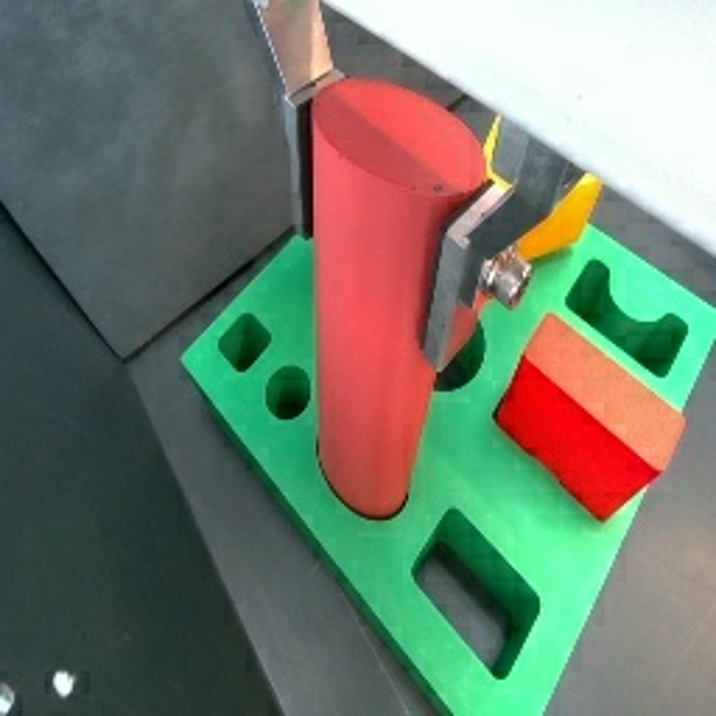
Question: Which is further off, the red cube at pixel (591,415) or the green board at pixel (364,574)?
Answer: Looks like the green board.

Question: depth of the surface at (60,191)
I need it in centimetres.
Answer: It's about 29.4 centimetres away.

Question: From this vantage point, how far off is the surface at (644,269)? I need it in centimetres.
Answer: About 27.0 centimetres.

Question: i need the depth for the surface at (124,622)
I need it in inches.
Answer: About 7.1 inches from the camera.

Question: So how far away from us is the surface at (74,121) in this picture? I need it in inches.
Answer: Roughly 11.5 inches.

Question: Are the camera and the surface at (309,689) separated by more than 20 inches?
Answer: No.

